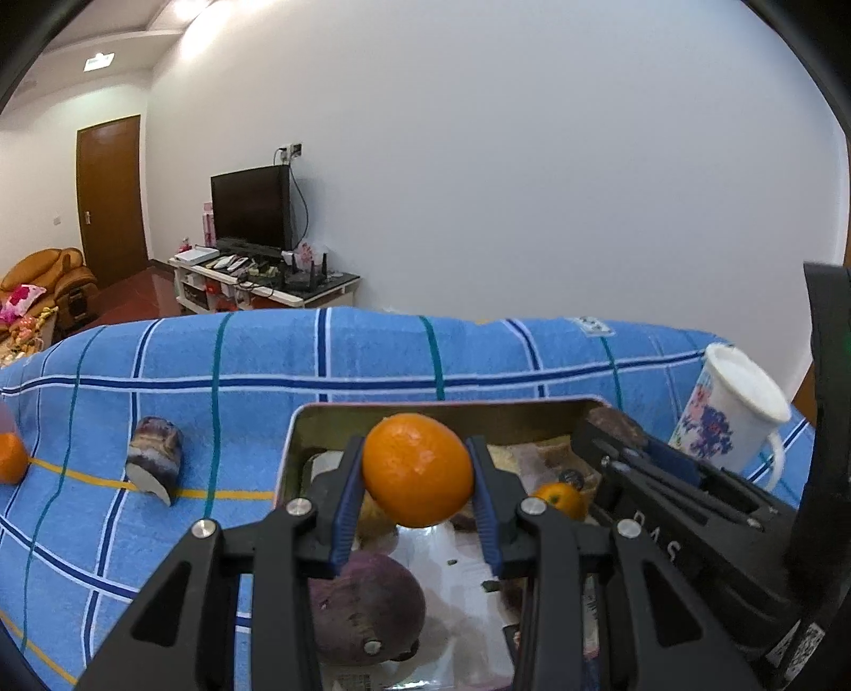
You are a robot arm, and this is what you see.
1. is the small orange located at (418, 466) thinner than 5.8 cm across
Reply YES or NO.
YES.
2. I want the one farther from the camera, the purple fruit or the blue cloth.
The blue cloth.
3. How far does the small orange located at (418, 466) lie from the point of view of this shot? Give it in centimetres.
9.2 cm.
